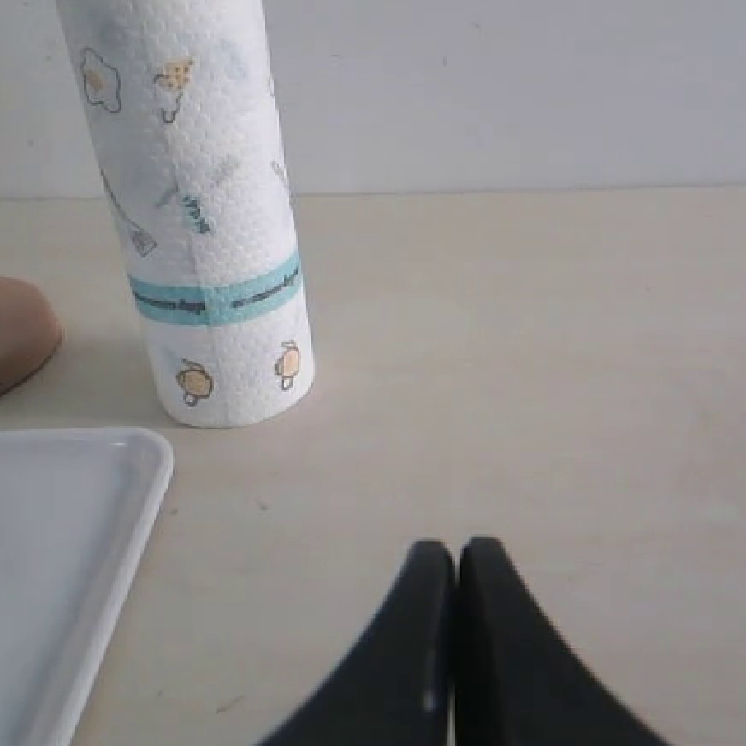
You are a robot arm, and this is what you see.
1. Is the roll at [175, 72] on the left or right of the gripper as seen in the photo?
In this image, the roll at [175, 72] sits on the gripper's left.
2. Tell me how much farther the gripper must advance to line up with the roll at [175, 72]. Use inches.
The forward offset of the roll at [175, 72] from the gripper's fingertips along the approach axis is 10.0 in.
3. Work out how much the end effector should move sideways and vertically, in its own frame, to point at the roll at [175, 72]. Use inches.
The alignment correction needed for the roll at [175, 72] in the gripper's own frame is 4.3 in to the left and 2.6 in up.
